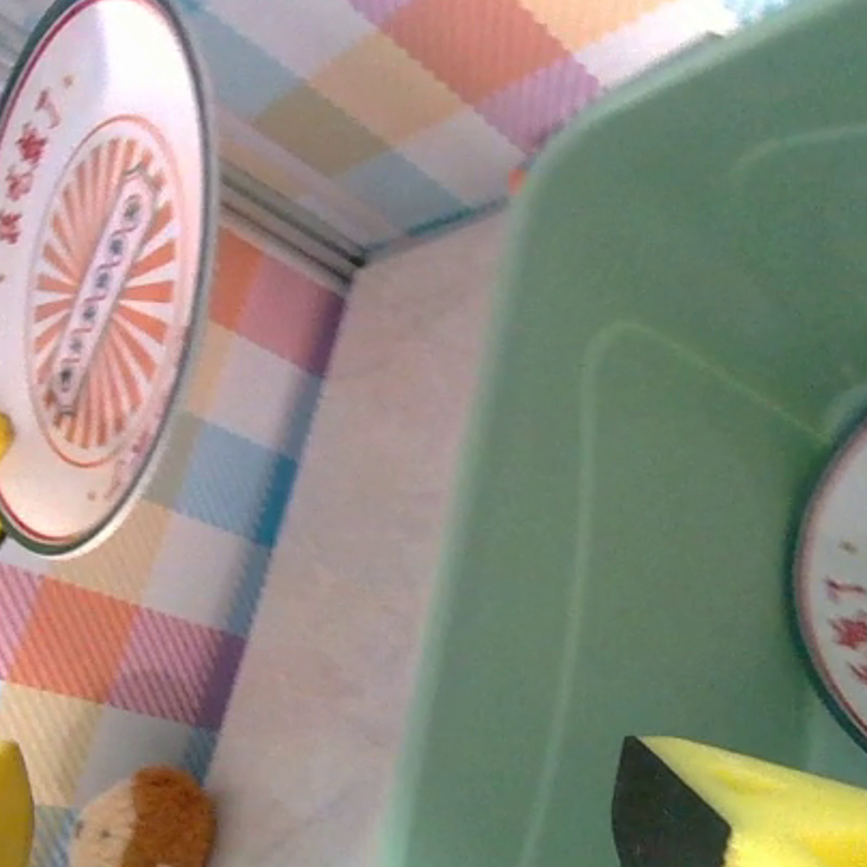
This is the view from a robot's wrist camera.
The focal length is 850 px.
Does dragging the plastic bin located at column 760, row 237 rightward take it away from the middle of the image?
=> yes
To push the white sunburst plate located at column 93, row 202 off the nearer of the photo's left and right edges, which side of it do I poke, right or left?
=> right
